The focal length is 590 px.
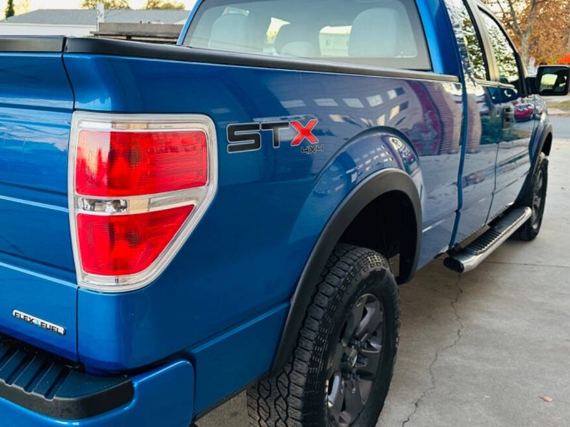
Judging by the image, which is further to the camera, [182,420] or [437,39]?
[437,39]

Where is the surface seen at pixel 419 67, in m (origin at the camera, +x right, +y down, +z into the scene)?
(0.71, -0.78, 3.14)

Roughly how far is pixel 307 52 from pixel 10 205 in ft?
7.44

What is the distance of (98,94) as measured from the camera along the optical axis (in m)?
1.27

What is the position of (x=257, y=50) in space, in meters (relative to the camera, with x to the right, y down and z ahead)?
(-0.17, -0.99, 3.56)

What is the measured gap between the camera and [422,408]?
2.84 m

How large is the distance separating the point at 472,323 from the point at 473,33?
1.82 metres

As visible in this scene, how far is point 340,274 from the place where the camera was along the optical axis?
2073mm

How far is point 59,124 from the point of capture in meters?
1.32

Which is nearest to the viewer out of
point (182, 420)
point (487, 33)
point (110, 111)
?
point (110, 111)

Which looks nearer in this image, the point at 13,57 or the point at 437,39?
the point at 13,57

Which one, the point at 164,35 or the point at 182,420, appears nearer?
the point at 182,420

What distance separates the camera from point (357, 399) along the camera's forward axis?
238 cm

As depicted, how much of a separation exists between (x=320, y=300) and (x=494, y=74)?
2.48m

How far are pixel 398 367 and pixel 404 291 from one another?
1218mm

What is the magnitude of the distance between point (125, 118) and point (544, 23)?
37636mm

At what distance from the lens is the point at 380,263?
2.29 meters

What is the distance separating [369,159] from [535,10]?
30940mm

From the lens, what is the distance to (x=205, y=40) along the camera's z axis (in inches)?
148

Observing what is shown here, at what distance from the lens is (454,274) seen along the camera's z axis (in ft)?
15.8

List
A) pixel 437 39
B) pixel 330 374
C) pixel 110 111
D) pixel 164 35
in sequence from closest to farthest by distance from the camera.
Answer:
1. pixel 110 111
2. pixel 330 374
3. pixel 437 39
4. pixel 164 35

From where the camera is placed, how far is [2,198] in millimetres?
1466

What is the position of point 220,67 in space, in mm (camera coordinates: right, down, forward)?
(-164, -372, 1487)
